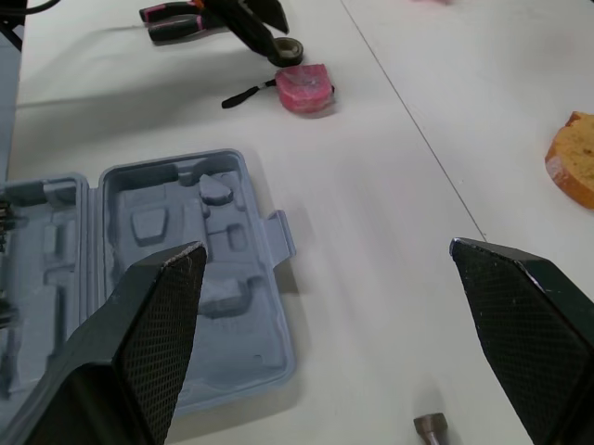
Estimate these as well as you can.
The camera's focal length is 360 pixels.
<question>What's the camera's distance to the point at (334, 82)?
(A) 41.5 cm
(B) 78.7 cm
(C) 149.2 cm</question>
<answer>A</answer>
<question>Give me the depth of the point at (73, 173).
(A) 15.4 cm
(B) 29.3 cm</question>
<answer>B</answer>
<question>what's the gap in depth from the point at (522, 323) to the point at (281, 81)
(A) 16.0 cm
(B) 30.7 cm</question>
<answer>B</answer>
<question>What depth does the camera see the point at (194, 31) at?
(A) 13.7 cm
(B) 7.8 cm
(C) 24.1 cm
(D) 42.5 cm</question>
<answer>D</answer>
